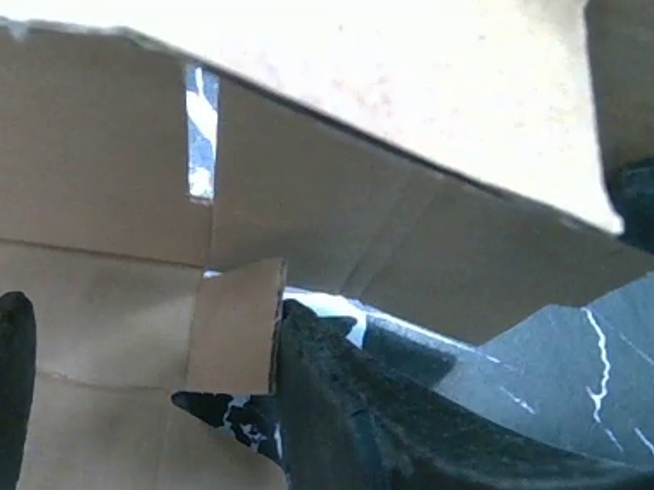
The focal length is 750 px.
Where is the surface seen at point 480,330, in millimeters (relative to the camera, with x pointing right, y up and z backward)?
(32, -19, -175)

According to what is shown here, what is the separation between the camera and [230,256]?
0.144 m

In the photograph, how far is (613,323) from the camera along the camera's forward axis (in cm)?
19.2

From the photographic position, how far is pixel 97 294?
0.171 m

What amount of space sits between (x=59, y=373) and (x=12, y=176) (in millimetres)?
52

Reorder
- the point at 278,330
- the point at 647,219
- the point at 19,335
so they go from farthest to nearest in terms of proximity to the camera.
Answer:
1. the point at 278,330
2. the point at 19,335
3. the point at 647,219

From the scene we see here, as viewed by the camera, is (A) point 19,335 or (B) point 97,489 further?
(B) point 97,489

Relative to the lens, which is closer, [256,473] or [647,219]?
[647,219]

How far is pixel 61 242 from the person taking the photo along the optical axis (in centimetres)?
16.6

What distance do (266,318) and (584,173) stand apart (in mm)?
81

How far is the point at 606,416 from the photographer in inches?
7.20

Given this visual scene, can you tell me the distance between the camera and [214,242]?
0.139m

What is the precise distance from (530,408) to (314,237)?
3.06 inches

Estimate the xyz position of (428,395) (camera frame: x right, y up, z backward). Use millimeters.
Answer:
(13, -20, -103)

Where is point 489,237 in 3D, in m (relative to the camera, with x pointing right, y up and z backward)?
(0.025, 0.001, -0.128)

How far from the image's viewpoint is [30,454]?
15.4cm

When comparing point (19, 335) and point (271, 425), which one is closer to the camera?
point (19, 335)

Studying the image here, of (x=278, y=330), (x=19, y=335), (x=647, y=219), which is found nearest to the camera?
(x=647, y=219)

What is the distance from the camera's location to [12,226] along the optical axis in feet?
0.516

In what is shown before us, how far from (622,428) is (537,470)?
0.392 feet

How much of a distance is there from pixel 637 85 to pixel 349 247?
5.5 cm

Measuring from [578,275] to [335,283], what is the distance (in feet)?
0.139

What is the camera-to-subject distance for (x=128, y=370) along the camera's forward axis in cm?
16.5
